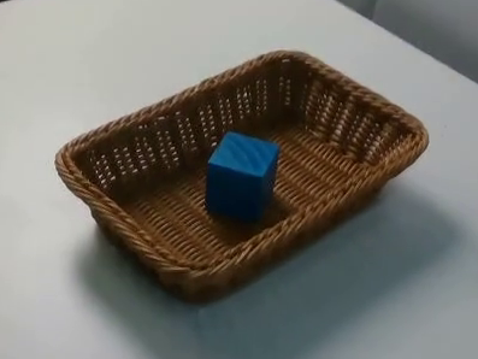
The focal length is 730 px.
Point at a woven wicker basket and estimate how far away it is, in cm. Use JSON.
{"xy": [344, 140], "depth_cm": 72.2}
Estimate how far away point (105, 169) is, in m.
0.645
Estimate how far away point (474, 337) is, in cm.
58.1
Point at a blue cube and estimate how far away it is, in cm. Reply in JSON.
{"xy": [242, 164], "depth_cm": 61.5}
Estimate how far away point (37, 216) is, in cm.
65.1
